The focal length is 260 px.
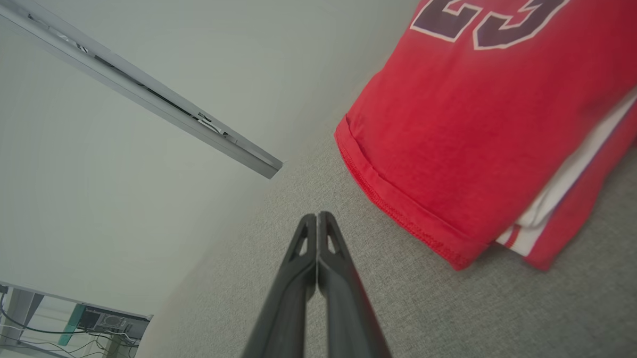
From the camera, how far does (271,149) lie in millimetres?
773

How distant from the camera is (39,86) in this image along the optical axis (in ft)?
1.901

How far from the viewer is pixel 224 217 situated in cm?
88.1

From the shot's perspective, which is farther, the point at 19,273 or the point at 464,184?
the point at 19,273

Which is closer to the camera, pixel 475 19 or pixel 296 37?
pixel 475 19

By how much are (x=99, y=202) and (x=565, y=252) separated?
1.033 meters

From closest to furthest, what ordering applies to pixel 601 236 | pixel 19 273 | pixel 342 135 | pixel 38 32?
1. pixel 601 236
2. pixel 342 135
3. pixel 38 32
4. pixel 19 273

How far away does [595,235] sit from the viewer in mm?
125

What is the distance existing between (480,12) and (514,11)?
0.067 ft

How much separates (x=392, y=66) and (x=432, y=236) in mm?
137

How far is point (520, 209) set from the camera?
0.427 feet

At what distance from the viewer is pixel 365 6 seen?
1.943 feet

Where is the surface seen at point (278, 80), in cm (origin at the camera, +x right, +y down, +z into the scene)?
(-10.1, -24.3, 66.0)

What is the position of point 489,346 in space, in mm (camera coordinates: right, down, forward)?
(92, 90, 133)

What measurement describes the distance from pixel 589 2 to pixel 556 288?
149mm

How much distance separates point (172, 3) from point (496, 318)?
2.341 ft

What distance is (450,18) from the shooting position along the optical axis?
7.53 inches

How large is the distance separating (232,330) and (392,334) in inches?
8.68

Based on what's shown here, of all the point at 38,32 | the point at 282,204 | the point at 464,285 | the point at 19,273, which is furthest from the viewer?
the point at 19,273

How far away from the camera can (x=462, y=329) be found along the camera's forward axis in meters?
0.145

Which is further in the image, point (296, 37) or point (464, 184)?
point (296, 37)

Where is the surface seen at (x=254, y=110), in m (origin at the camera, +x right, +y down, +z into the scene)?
(-0.170, -0.181, 0.697)

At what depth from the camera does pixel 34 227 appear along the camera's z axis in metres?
0.794
